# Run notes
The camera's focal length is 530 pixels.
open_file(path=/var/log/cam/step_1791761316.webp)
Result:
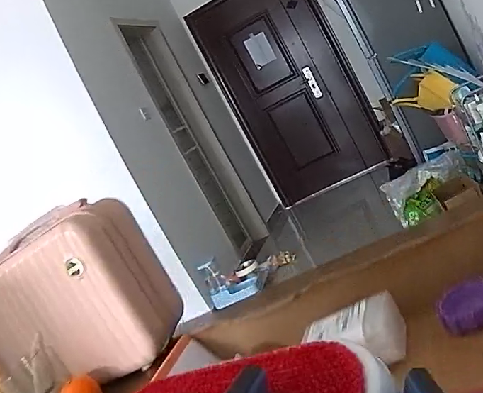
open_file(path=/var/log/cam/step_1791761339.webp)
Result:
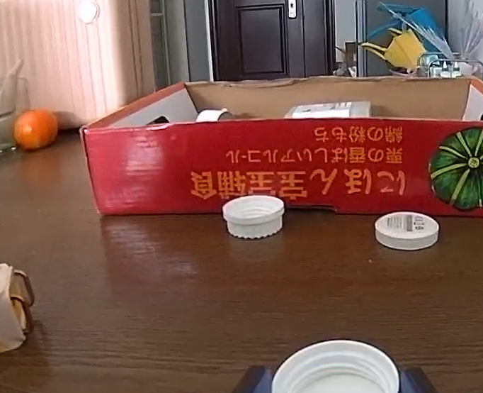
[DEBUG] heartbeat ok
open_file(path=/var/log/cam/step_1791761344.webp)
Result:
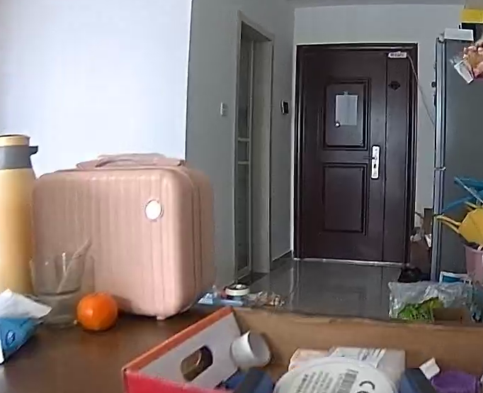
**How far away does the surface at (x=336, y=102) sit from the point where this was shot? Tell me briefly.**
The depth of the surface at (x=336, y=102) is 4.94 m.

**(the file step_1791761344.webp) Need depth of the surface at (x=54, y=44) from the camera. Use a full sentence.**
The estimated depth of the surface at (x=54, y=44) from the camera is 3.36 m.

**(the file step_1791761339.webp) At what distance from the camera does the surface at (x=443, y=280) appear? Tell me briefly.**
The surface at (x=443, y=280) is at a depth of 0.26 m.

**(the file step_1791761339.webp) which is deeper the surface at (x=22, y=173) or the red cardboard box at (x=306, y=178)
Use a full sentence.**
Of the surface at (x=22, y=173) and the red cardboard box at (x=306, y=178), the one with the larger depth is the surface at (x=22, y=173).

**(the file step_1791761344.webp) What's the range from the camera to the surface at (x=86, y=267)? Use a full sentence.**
The estimated depth of the surface at (x=86, y=267) from the camera is 0.81 m.

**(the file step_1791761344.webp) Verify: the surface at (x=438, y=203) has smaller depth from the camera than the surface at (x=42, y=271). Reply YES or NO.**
NO

